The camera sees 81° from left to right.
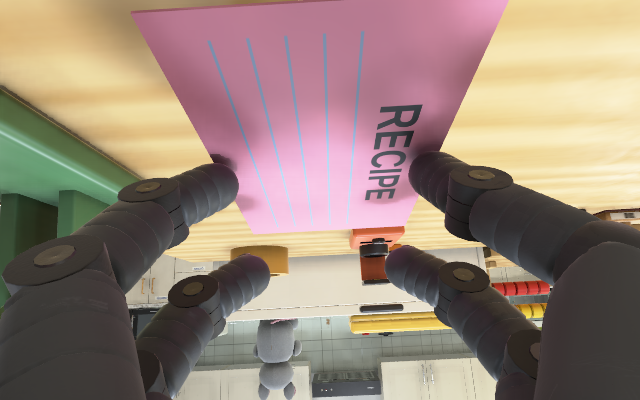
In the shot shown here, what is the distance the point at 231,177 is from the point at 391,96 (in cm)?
5.6

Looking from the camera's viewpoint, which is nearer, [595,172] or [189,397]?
[595,172]

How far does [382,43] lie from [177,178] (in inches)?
2.72

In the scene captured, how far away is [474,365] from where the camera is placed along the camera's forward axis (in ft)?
11.202

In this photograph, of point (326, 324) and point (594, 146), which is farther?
point (326, 324)

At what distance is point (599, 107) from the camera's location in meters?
0.226

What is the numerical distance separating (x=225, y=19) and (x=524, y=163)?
30.6cm

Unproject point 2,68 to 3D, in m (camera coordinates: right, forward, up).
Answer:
(-0.137, 0.163, 0.057)

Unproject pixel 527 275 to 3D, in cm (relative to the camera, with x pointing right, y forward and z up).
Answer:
(185.2, 337.2, -67.4)

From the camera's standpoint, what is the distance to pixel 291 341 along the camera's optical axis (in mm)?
942

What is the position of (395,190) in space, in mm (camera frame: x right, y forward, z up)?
(30, 152, 4)

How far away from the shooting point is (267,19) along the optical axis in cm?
7.8

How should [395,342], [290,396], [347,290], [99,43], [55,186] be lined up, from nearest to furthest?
[99,43] < [55,186] < [347,290] < [290,396] < [395,342]

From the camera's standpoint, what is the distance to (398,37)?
8.4 centimetres

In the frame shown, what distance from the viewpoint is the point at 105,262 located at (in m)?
0.077

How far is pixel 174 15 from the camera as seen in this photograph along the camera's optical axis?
7.6 centimetres

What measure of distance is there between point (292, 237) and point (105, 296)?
53.7cm

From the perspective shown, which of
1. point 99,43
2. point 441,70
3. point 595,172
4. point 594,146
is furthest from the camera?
point 595,172

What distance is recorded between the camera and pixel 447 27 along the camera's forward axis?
0.082 metres

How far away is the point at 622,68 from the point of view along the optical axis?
187 millimetres

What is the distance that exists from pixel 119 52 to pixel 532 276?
3844 mm

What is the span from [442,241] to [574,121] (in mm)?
507
